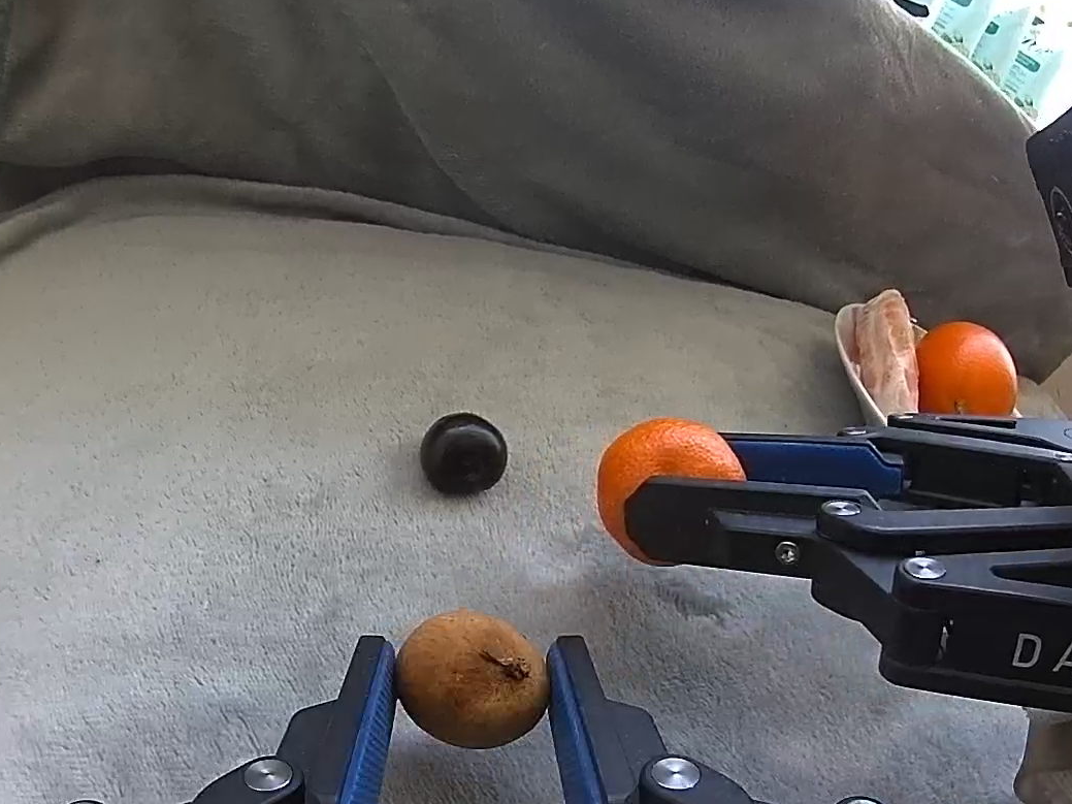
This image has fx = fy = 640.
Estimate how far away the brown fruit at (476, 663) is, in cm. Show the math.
True span: about 2.5 cm
Edges: (456, 747), (489, 616)
Span in the image = sqrt((489 - 456)^2 + (747 - 616)^2) = 135 px
Depth = focal length * true span / span in the image = 640 * 2.5 / 135 = 11.9 cm
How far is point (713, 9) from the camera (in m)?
0.189
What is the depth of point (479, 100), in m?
0.230
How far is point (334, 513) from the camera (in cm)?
16.8
